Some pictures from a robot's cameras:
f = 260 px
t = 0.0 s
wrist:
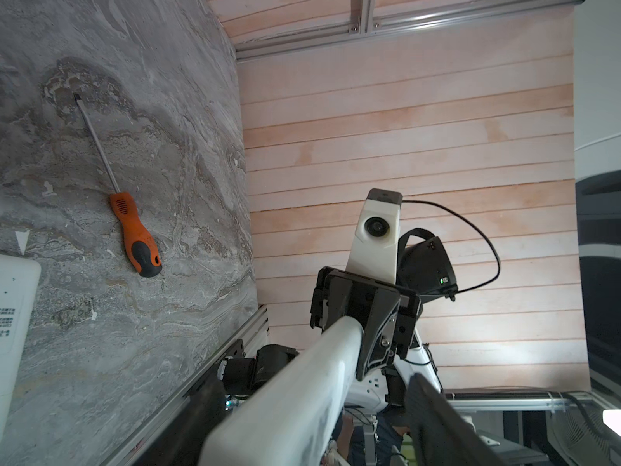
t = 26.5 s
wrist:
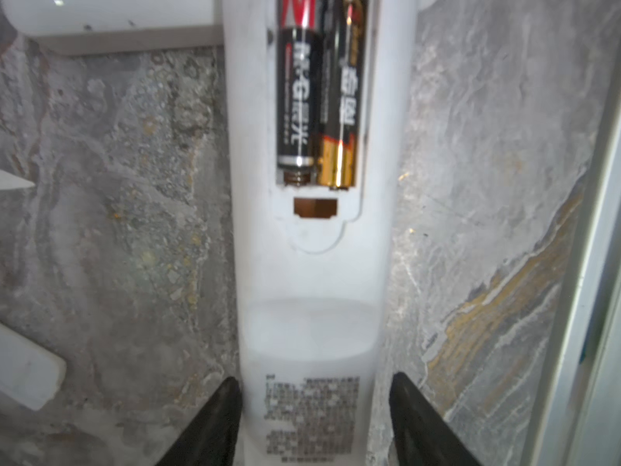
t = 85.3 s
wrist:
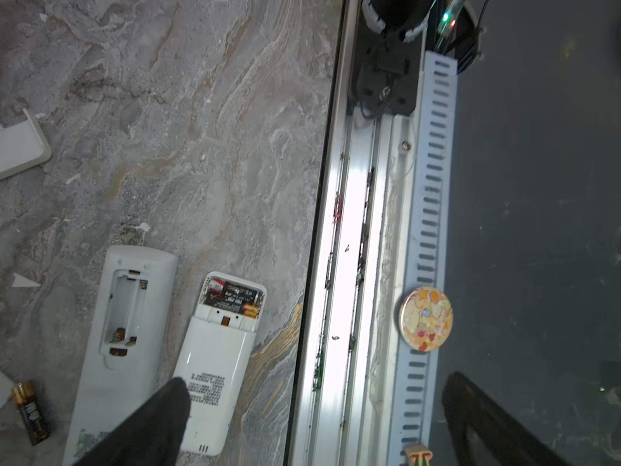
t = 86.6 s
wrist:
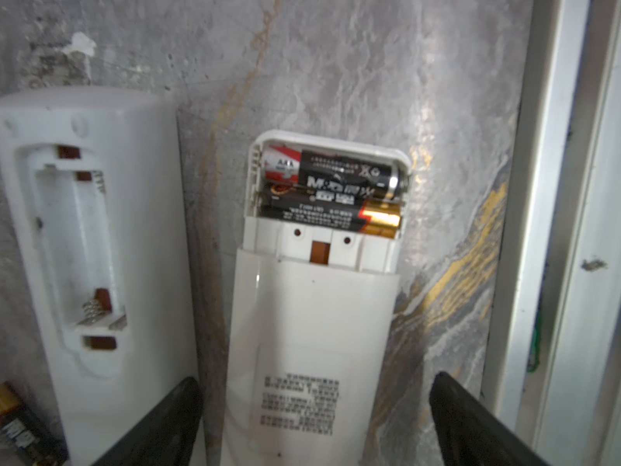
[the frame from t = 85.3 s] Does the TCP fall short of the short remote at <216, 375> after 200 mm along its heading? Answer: No.
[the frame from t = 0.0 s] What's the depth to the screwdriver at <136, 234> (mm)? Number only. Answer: 312
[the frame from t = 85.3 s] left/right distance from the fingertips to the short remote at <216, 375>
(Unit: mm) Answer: 76 to the left
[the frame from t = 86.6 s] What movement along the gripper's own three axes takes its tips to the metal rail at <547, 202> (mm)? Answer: 82 to the right, then 58 up, then 25 forward
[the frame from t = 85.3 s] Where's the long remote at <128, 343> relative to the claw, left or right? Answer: left
